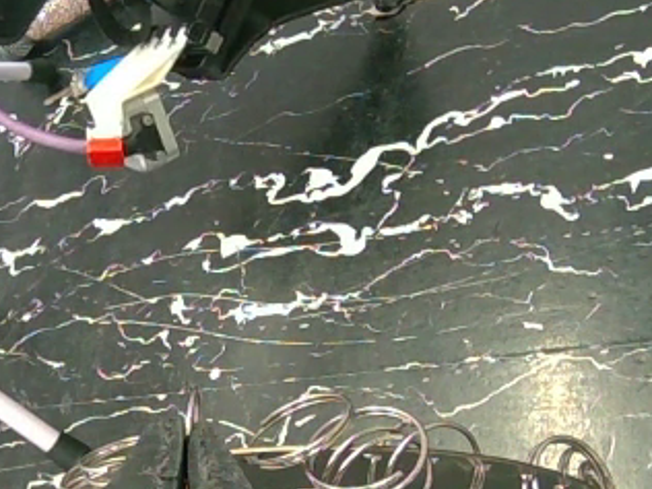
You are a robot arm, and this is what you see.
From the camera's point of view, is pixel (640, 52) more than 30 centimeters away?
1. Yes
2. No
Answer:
1
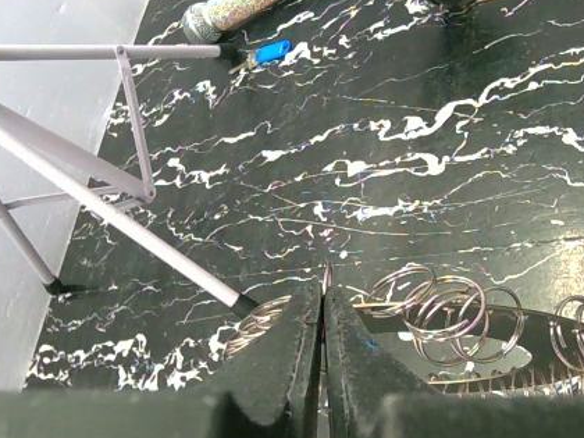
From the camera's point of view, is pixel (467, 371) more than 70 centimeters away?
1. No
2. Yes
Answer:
1
